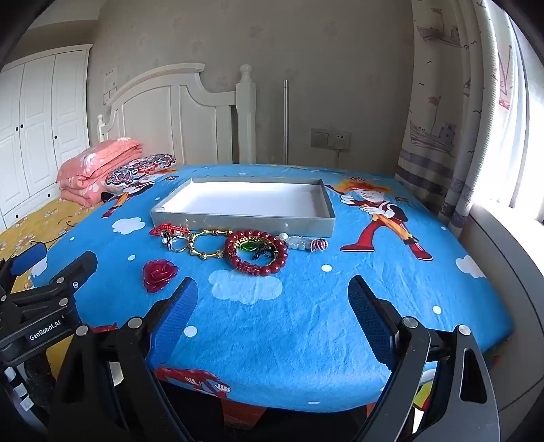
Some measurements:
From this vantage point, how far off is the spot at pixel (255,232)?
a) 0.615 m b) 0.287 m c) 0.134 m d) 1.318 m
b)
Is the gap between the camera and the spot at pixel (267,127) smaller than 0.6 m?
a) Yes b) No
b)
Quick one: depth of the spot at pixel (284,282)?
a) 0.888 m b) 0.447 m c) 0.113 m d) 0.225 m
d)
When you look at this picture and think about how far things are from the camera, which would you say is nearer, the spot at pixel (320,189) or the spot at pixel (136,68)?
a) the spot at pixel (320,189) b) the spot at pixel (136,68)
a)
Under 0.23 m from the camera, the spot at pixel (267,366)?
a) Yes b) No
a)
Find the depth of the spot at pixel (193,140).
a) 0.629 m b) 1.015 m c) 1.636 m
b)
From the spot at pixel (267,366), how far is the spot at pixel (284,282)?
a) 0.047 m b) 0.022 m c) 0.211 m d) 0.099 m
d)
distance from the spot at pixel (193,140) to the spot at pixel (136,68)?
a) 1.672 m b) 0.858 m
b)
